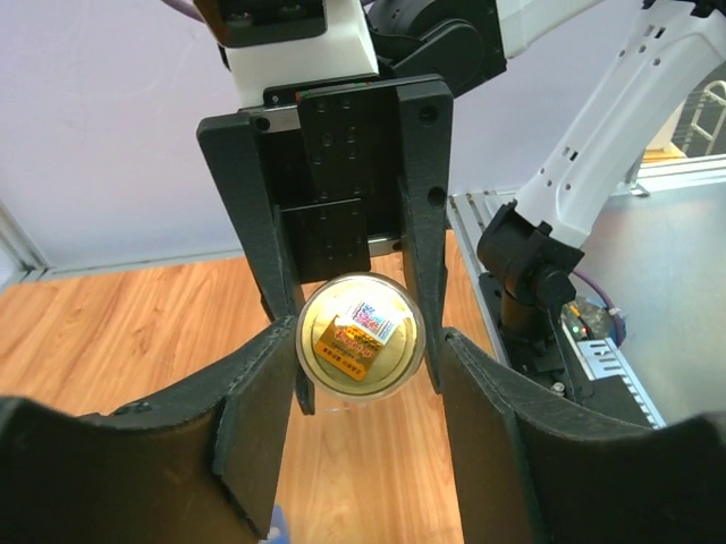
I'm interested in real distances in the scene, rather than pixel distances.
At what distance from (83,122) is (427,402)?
0.618 m

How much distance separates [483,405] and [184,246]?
781mm

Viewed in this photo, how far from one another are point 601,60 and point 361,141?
1.961 feet

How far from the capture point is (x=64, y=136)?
2.120 ft

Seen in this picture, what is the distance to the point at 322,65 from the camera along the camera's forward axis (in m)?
0.177

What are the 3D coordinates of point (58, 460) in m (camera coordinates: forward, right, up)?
(0.038, -0.027, -0.016)

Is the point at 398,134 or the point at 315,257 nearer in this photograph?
the point at 398,134

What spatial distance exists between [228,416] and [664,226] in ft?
2.329

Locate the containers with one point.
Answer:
(276,524)

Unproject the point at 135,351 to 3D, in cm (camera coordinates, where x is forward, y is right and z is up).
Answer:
(55.0, -29.3, -9.5)

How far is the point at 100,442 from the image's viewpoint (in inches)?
1.72

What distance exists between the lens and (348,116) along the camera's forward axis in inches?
7.07

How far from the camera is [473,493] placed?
88mm

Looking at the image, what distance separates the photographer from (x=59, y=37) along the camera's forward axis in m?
0.566

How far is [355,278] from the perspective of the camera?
14.5 centimetres

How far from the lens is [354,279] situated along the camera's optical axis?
14.5cm

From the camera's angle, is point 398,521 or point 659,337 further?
point 659,337

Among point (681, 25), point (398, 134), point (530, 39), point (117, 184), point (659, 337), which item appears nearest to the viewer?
point (398, 134)
